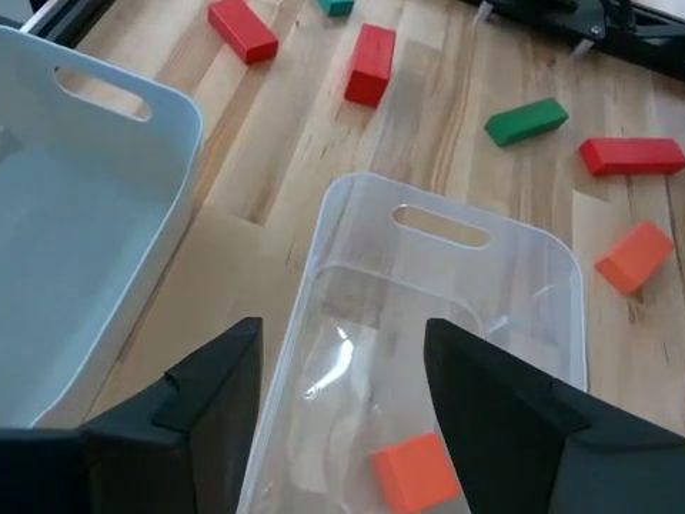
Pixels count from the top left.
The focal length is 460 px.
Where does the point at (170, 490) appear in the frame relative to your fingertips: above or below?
below
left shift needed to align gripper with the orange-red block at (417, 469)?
no
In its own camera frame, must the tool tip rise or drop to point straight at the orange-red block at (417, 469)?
down
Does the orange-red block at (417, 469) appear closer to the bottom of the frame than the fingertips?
yes
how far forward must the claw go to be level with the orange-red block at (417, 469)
8 centimeters
